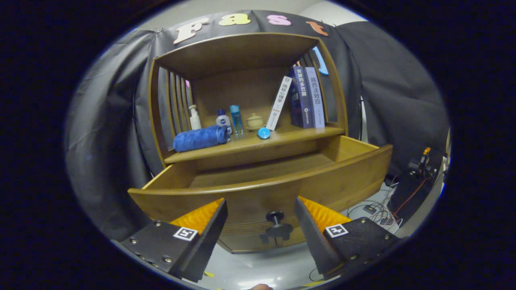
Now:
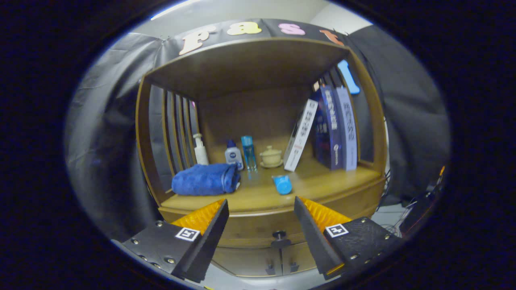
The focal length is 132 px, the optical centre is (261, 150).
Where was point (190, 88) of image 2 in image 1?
[186, 70]
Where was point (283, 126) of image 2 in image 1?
[265, 98]
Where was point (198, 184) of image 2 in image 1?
[197, 138]
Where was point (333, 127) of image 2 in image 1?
[303, 95]
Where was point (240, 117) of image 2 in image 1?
[228, 92]
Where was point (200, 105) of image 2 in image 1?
[194, 84]
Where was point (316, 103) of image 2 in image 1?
[290, 78]
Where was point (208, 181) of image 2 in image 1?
[206, 134]
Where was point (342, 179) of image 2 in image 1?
[313, 132]
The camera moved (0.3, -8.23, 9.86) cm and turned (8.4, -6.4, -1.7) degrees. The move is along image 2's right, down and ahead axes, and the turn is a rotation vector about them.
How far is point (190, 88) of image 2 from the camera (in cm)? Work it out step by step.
Match in image 1: (186, 70)
Lens distortion: too large to triangulate
Depth by eye ≈ 36.3 cm
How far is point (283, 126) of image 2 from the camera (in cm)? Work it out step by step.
Match in image 1: (265, 98)
Lens distortion: too large to triangulate
Depth by eye ≈ 53.5 cm
